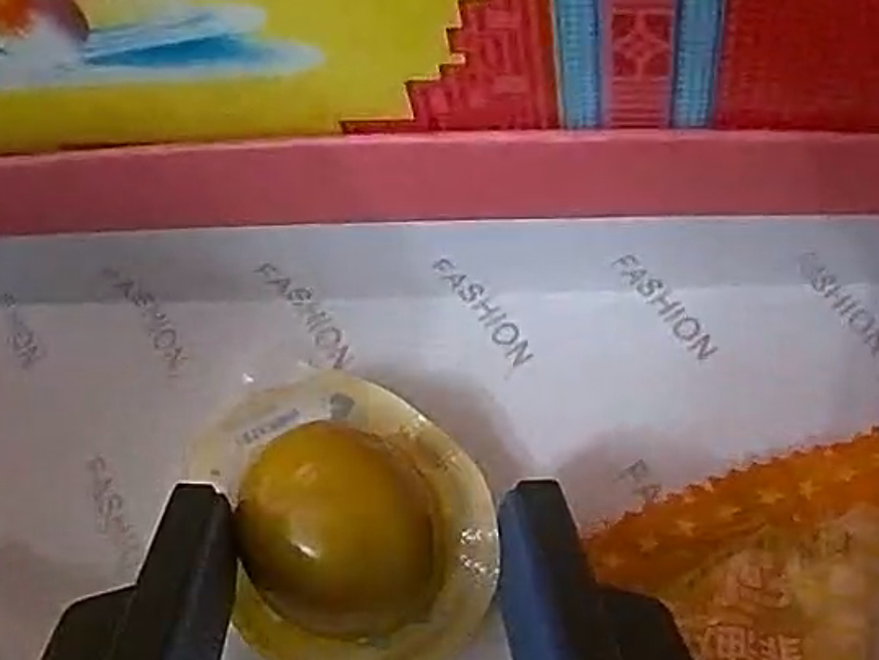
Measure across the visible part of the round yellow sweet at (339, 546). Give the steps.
Actual span: about 2.8 cm
Opposite edges: (319, 420), (355, 638)
Span in the image = sqrt((355 - 319)^2 + (638 - 420)^2) = 221 px
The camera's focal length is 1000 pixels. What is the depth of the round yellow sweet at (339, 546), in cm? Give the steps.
Distance from the camera = focal length * actual span / span in the image = 1000 * 2.8 / 221 = 12.7 cm
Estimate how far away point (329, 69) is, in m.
0.12
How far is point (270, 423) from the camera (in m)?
0.14
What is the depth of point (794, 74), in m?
0.11
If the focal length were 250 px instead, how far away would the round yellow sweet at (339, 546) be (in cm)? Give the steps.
Distance from the camera = focal length * actual span / span in the image = 250 * 2.8 / 221 = 3.2 cm
